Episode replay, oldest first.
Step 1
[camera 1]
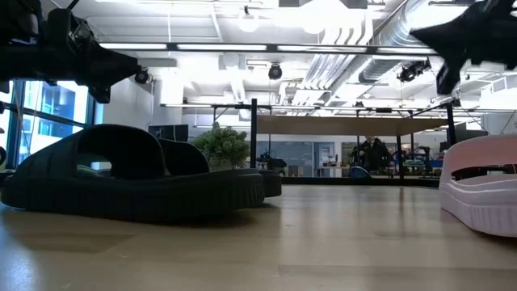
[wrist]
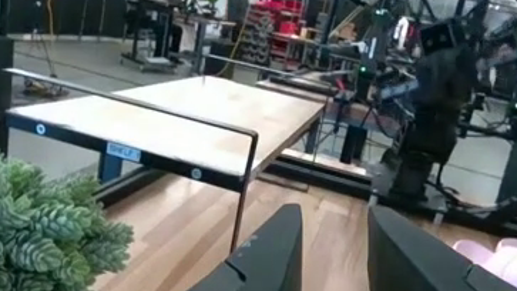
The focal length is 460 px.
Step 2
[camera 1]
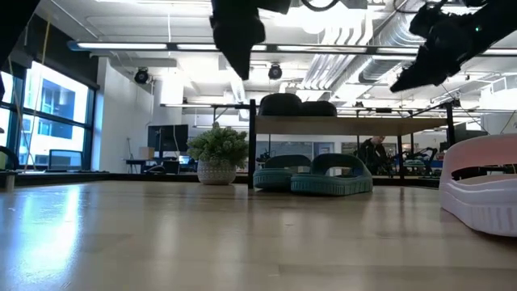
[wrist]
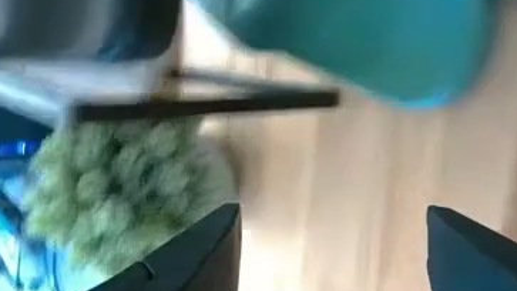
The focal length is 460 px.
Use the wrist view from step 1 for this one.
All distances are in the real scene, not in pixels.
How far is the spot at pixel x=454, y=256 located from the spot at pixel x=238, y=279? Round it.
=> about 0.04 meters
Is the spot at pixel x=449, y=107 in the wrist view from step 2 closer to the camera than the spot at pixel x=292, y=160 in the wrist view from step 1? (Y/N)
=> Y
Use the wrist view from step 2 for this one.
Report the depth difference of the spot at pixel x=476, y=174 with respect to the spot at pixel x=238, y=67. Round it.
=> about -0.13 meters
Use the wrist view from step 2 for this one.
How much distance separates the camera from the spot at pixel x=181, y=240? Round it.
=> about 0.09 meters
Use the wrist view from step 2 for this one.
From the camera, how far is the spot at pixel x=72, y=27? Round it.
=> about 0.20 meters
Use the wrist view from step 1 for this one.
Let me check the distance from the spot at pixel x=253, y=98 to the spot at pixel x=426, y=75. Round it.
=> about 0.26 meters
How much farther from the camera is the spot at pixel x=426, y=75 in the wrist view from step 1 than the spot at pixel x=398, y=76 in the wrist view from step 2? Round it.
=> 0.39 meters
